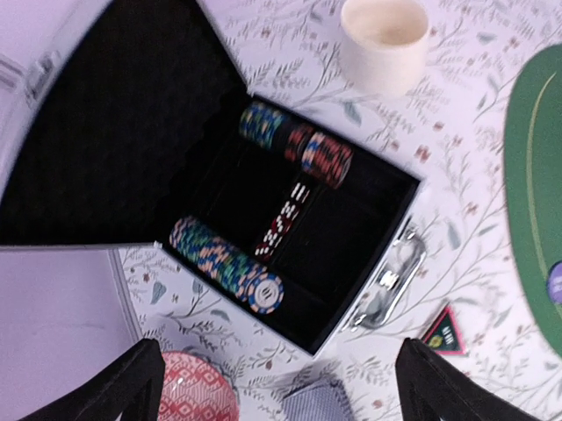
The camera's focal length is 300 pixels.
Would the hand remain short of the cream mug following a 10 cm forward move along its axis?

Yes

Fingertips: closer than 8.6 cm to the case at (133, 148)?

No

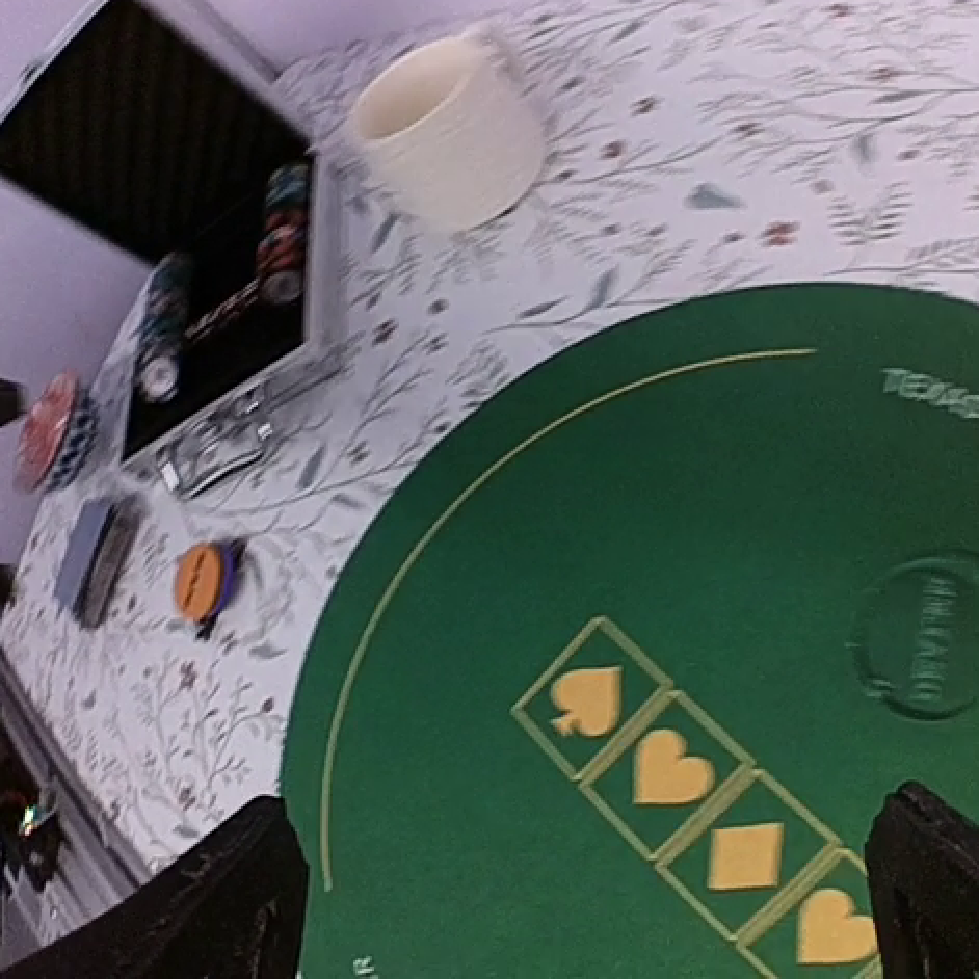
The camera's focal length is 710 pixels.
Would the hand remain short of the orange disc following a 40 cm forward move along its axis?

No

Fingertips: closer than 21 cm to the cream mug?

No

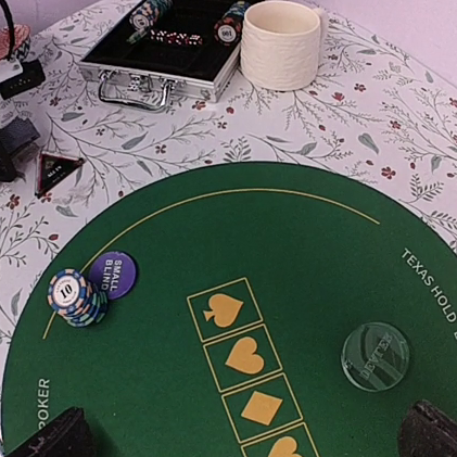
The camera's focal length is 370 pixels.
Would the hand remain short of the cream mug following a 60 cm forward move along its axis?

No

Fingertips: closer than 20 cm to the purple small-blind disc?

No

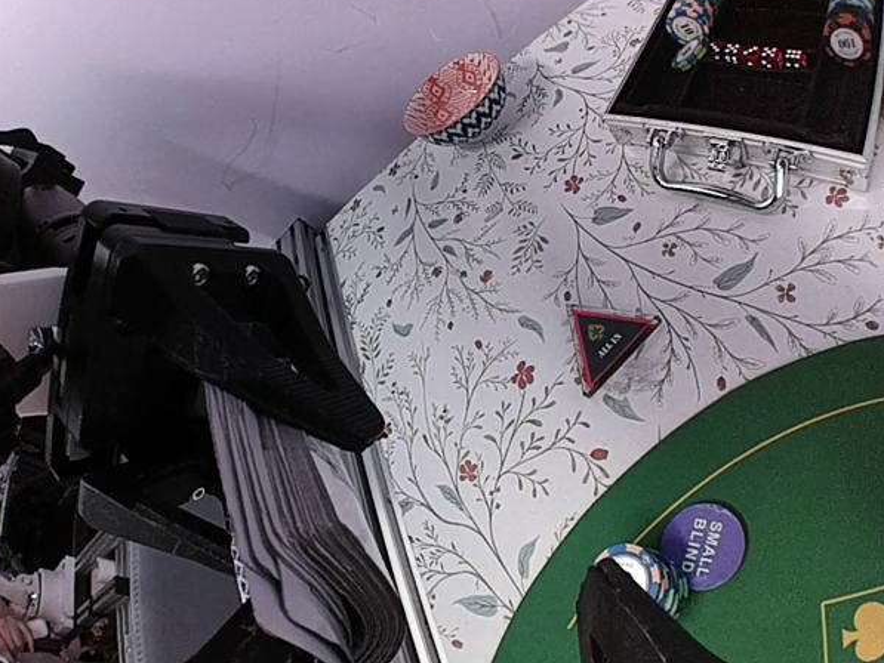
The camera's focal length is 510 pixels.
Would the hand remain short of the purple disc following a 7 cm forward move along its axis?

Yes

